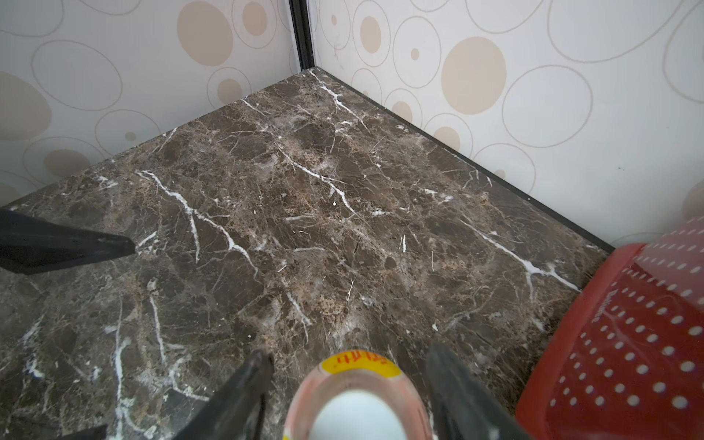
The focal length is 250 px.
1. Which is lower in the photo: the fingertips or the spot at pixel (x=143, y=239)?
The fingertips
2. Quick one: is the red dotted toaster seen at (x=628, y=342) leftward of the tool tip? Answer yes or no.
No
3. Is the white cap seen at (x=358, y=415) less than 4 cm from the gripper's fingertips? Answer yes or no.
Yes
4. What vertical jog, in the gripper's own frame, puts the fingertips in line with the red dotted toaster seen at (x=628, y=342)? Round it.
6 cm down
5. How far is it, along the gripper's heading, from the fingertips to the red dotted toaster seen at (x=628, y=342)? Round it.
6 cm
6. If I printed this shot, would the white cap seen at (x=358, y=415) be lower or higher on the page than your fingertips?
Lower
